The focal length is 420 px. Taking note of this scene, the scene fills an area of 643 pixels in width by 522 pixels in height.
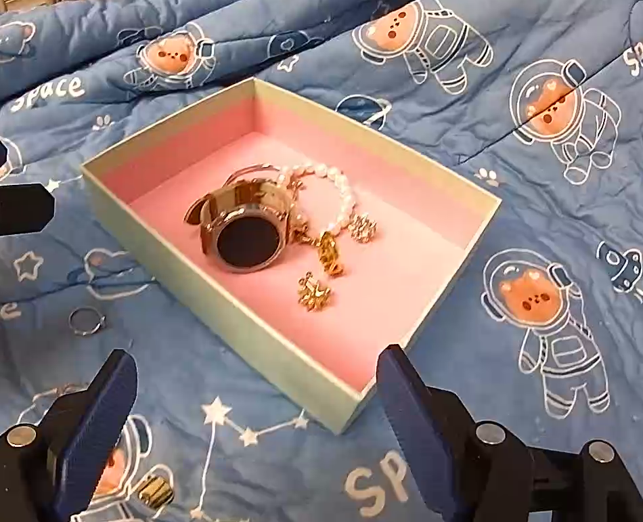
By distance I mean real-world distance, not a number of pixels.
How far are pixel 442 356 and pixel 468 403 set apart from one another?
0.030 m

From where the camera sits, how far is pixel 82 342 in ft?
0.616

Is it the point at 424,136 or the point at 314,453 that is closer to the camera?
the point at 314,453

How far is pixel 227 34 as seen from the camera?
315 millimetres

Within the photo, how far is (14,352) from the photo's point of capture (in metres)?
0.173

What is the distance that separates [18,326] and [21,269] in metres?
0.042

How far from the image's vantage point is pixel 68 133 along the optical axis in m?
0.281

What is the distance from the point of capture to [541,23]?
0.255 metres

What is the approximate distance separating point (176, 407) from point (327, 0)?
329mm

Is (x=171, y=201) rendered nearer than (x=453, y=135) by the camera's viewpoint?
Yes

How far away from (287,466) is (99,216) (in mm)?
184

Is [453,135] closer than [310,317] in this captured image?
No

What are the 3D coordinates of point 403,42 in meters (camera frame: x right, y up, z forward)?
(0.071, 0.172, 0.296)

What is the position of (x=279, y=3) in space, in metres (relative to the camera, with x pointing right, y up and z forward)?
(-0.029, 0.221, 0.308)

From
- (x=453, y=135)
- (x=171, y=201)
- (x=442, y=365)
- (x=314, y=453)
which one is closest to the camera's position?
(x=314, y=453)

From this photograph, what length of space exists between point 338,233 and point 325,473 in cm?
14.2

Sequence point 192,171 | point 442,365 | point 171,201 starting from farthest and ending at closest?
point 192,171
point 171,201
point 442,365

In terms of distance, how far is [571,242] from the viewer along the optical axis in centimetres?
27.5

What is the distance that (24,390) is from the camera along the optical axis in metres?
0.162

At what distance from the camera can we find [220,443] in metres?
0.170

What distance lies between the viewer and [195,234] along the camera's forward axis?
0.811ft

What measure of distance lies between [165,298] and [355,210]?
134 mm

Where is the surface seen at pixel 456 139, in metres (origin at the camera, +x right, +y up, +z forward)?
(0.114, 0.099, 0.323)
